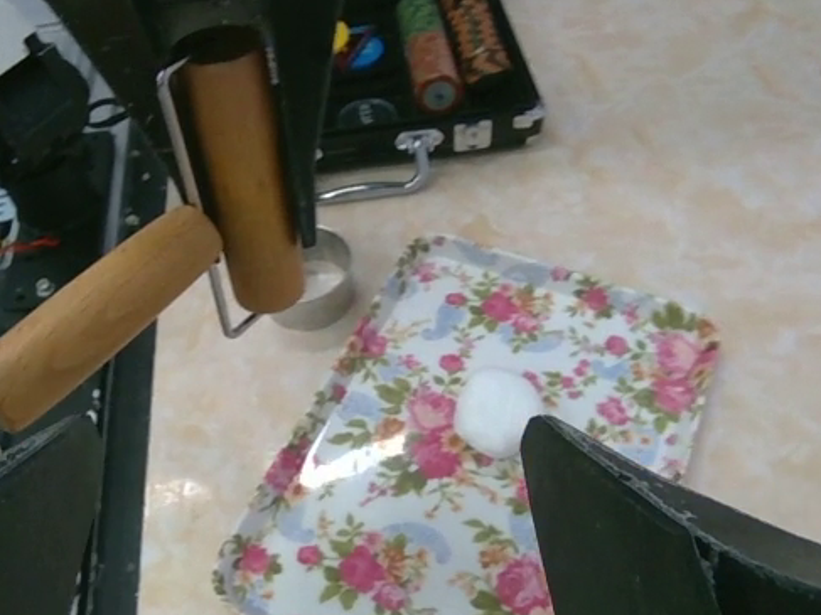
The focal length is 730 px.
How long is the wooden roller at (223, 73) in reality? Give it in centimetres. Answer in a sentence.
Based on the photo, the length of the wooden roller at (223, 73) is estimated at 10.5cm.
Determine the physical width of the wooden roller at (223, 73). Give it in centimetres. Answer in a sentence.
The real-world width of the wooden roller at (223, 73) is close to 2.4cm.
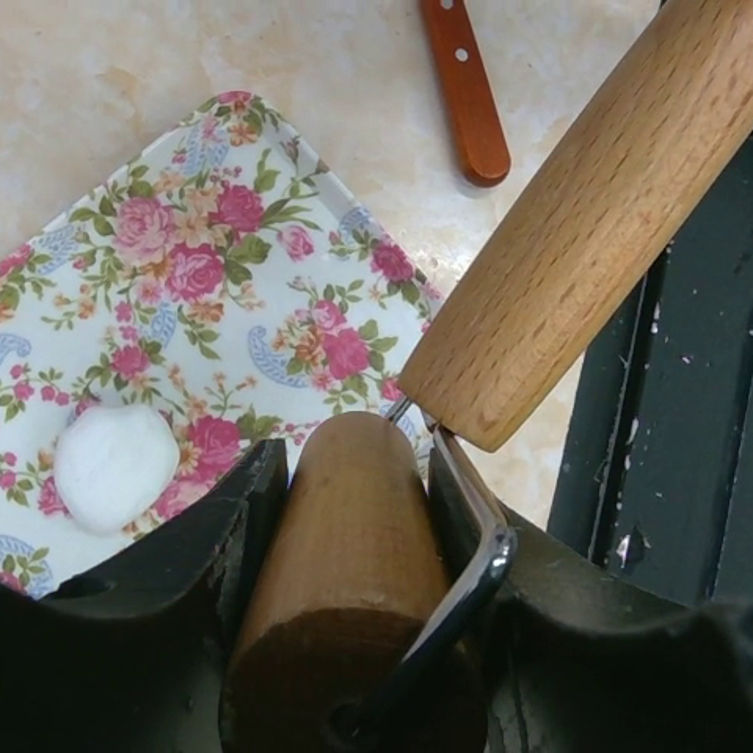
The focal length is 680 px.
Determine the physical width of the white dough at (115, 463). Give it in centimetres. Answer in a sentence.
The real-world width of the white dough at (115, 463) is close to 5.7cm.
